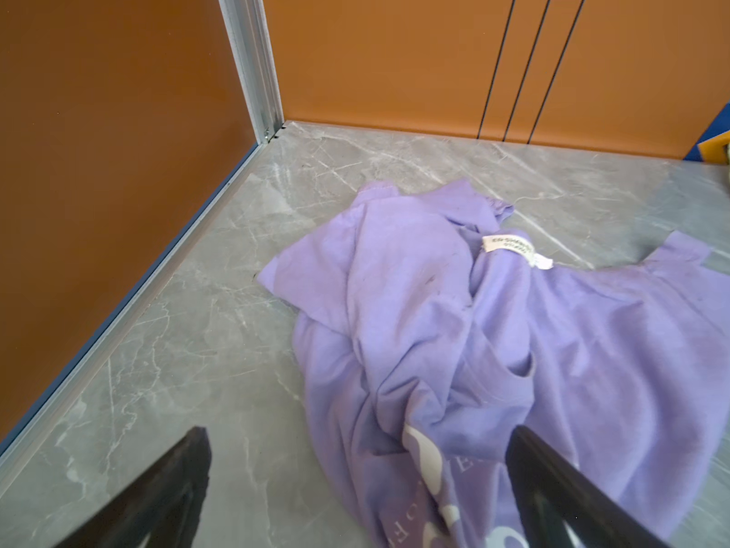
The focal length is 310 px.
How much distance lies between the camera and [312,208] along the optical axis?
1.127ft

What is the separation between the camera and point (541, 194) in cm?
35.3

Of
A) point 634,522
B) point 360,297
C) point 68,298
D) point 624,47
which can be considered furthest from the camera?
point 624,47

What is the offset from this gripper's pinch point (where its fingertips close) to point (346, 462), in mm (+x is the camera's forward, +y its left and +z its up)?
(81, 9, -50)

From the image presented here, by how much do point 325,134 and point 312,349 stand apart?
0.343 meters

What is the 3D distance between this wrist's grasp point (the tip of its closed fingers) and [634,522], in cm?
6.4

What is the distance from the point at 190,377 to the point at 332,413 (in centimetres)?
11.7

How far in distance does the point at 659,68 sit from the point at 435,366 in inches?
18.25

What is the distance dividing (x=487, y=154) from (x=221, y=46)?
0.376 m

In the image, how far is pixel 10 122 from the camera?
217 mm

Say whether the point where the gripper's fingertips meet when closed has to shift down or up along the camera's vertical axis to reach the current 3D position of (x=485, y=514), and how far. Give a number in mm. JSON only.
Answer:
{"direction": "down", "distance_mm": 46}

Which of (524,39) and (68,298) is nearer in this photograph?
(68,298)

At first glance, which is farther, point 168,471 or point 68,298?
point 68,298

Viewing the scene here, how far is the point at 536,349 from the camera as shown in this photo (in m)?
0.226

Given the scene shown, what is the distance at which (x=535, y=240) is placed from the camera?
1.015 ft

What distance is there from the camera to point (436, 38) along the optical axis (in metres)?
0.395

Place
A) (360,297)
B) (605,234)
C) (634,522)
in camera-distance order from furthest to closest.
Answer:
(605,234) → (360,297) → (634,522)

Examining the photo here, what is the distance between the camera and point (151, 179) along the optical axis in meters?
0.335

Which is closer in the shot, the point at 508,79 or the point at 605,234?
the point at 605,234

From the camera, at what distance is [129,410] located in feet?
0.697

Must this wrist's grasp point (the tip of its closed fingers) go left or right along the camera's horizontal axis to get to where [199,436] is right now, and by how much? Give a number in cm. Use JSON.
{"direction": "left", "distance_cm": 4.6}

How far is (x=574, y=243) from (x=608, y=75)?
239mm

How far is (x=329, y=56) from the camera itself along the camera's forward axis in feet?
1.441

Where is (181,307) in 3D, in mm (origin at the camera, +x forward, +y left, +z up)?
(264, 159, -27)

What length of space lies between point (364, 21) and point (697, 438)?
0.492 m

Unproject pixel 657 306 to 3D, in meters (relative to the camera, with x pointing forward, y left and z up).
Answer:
(0.226, -0.214, -0.022)

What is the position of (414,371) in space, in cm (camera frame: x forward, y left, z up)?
(17.3, -2.7, -5.1)
